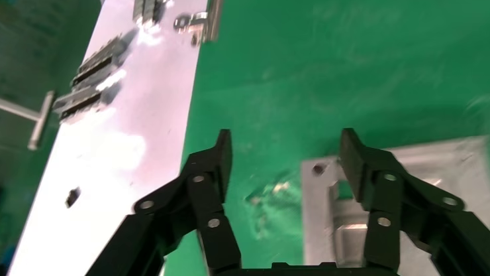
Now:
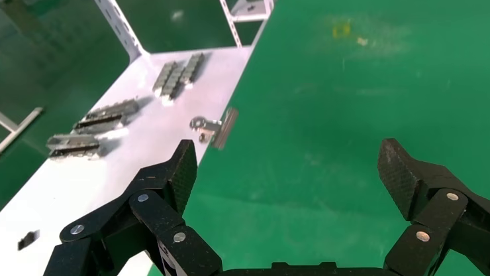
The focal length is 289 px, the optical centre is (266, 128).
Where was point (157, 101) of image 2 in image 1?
[143, 31]
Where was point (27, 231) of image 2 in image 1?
[69, 190]
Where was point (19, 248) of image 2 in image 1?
[68, 206]
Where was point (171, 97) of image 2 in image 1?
[155, 21]
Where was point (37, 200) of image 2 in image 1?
[67, 162]
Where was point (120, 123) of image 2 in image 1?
[113, 65]
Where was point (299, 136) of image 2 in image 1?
out of view
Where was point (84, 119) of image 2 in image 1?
[78, 74]
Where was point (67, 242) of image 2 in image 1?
on the gripper
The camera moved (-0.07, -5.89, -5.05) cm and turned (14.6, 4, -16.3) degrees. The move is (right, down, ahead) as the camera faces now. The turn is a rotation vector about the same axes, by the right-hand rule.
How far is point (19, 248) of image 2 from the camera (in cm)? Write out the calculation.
Match in image 1: (68, 206)
Lens distortion: small
Corrected for the turn = (68, 206) rotated by (-14.6, -4, 16.3) degrees = (-9, 225)
Shift in x = -9 - 19 = -28 px
Pixels from centre = -9 - 266 = -275 px
Depth = (focal length × move right - pixels from centre × move ahead) / shift = (289 × (-0.07) - (-275) × (-5.05)) / (-28) = (-20.23 - 1388.75) / (-28) = -1408.98 / (-28) = 50.3 cm
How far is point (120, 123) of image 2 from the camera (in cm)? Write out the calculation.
Match in image 1: (113, 65)
Lens distortion: small
Corrected for the turn = (113, 65) rotated by (-14.6, -4, 16.3) degrees = (107, 95)
Shift in y = 95 - 123 = -28 px
Pixels from centre = 95 - 128 = -33 px
Depth = (focal length × move down - pixels from centre × move ahead) / shift = (289 × (-5.89) - (-33) × (-5.05)) / (-28) = (-1702.21 - 166.65) / (-28) = -1868.86 / (-28) = 66.7 cm
